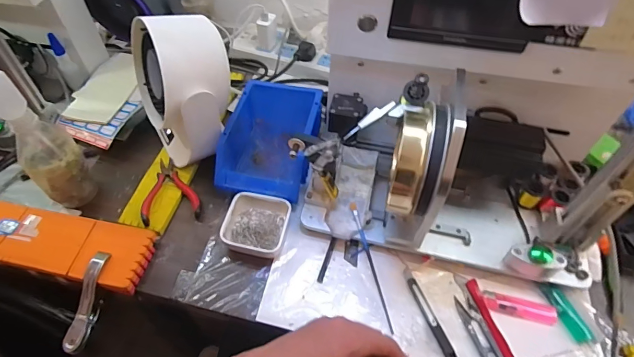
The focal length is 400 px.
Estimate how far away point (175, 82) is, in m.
0.530
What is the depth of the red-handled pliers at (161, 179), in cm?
58.9
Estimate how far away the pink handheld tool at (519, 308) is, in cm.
45.7
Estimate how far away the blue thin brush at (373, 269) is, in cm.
49.9
